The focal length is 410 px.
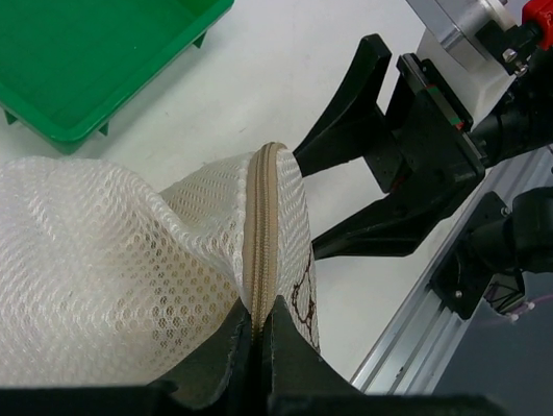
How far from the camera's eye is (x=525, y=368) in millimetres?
521

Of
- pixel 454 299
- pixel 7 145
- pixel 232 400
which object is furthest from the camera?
pixel 454 299

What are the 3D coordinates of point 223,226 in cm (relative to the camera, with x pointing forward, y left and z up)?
(14.8, 1.9, -0.7)

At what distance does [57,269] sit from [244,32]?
0.401 metres

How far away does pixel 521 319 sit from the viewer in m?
0.545

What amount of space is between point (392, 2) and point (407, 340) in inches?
19.93

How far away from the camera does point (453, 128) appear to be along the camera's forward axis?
0.211 m

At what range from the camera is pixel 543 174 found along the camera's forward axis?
26.23 inches

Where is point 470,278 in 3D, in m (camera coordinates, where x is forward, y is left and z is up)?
(0.515, -0.253, -0.092)

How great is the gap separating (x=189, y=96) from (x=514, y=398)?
54.6 centimetres

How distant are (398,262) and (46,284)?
1.323ft

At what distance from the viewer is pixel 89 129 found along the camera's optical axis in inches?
12.80

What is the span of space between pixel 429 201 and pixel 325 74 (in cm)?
35.7

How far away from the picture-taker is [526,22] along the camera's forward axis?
17.3cm

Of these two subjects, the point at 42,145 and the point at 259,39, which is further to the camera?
the point at 259,39

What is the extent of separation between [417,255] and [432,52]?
332 millimetres

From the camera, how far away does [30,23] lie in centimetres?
39.3

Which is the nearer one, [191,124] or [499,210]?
[191,124]

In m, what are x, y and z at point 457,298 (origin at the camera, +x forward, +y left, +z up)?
(0.500, -0.230, -0.115)

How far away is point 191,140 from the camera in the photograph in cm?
42.8

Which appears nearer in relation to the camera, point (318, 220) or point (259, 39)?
point (318, 220)

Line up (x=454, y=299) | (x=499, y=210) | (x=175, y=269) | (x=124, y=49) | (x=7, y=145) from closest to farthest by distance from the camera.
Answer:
(x=175, y=269), (x=7, y=145), (x=124, y=49), (x=454, y=299), (x=499, y=210)

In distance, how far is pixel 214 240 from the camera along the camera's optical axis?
0.146 meters
